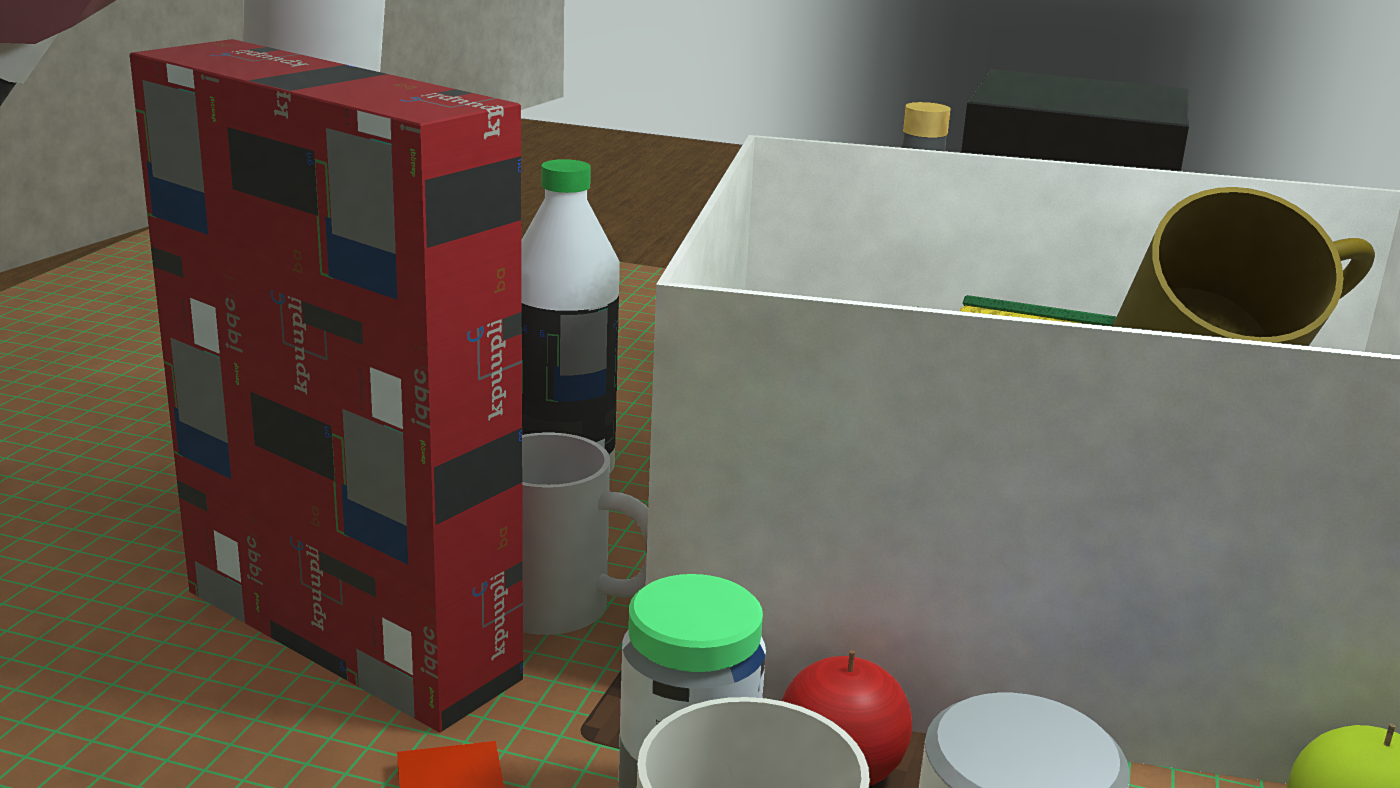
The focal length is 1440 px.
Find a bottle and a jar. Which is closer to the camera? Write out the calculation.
Bottle: pixel (569, 313), depth ≈ 89.1 cm
Jar: pixel (685, 654), depth ≈ 58.3 cm
Compare the depths: 58.3 < 89.1
Closer to the camera: jar
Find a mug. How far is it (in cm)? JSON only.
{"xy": [1242, 270], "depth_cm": 73.0}
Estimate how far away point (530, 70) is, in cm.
581.5
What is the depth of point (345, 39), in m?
0.768
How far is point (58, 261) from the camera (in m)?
3.894
